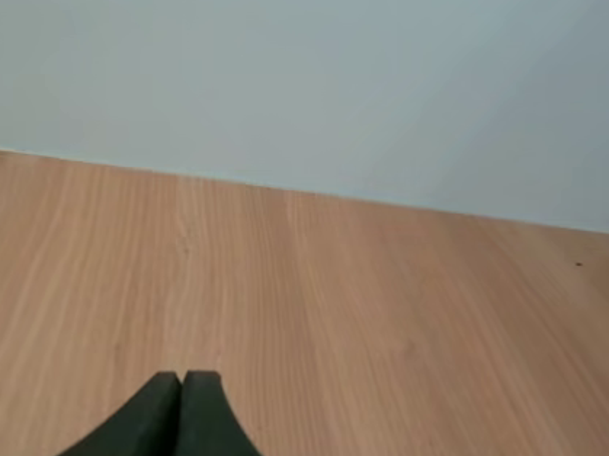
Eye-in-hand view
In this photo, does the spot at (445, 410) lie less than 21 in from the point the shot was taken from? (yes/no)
Yes
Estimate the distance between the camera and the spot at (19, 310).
11.1 in
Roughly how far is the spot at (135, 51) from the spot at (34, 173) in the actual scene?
4.4 in
